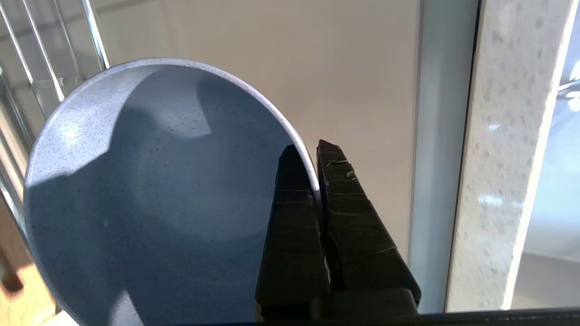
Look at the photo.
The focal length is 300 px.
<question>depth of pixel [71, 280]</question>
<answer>That's 12 centimetres.</answer>
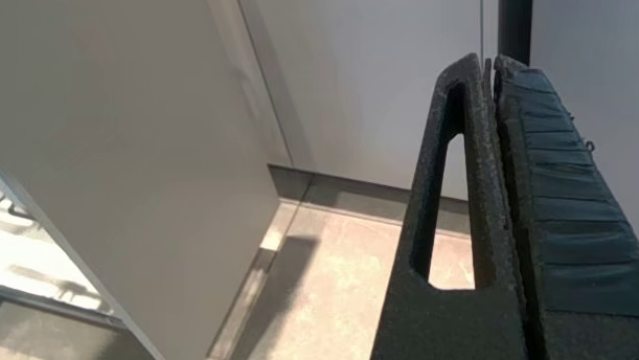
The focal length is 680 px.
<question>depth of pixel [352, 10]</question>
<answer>That's 78 centimetres.</answer>
